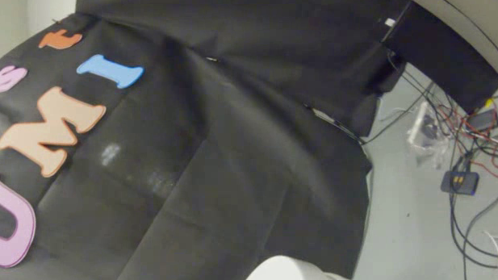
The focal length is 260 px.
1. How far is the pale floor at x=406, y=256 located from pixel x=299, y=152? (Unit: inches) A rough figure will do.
21 inches
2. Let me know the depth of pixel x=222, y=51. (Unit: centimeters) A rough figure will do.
114 centimeters
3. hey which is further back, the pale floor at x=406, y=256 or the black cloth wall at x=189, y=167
the black cloth wall
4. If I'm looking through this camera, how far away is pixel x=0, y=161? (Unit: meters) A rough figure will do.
0.58 meters
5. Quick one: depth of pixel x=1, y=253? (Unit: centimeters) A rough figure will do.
45 centimeters
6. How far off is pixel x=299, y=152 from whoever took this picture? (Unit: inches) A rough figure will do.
37 inches
